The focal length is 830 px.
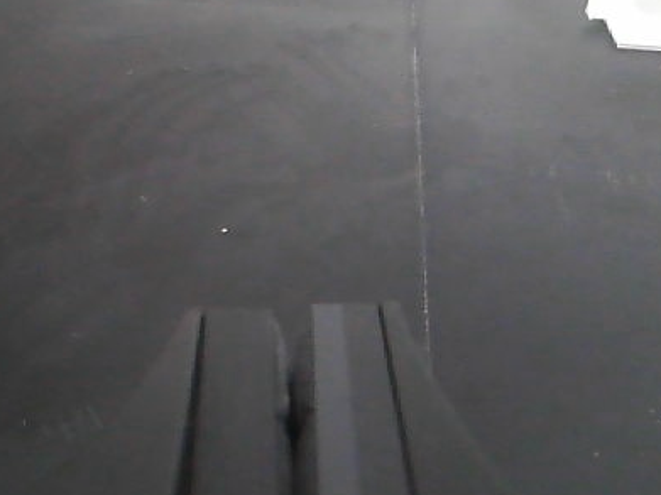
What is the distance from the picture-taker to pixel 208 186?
1.368 feet

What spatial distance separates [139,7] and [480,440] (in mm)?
426

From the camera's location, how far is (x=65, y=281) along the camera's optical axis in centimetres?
35.5

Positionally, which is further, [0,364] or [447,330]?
[447,330]

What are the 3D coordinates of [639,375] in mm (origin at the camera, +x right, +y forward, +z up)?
(118, 333, -48)

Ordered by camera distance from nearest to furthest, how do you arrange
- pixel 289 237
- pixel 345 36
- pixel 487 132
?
pixel 289 237
pixel 487 132
pixel 345 36

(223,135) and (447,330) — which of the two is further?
(223,135)

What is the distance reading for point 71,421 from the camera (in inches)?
11.76

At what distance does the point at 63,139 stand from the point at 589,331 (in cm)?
28.3

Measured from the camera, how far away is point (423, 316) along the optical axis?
1.153 feet

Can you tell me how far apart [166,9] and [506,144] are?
0.281 metres

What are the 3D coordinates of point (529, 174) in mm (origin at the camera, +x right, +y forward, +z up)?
(104, 441, 38)

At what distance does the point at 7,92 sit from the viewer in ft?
1.588

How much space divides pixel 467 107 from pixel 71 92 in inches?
9.36

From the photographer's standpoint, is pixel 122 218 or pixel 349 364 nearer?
pixel 349 364

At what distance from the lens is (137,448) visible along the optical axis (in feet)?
0.274

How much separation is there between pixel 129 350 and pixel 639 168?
28.4cm

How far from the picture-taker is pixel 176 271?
1.196ft

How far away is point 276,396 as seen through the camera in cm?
9.3

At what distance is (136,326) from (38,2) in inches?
14.19

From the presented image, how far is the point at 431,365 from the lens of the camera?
33.1 cm

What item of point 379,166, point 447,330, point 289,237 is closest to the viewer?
point 447,330

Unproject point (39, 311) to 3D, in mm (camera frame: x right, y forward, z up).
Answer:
(-119, 340, -26)
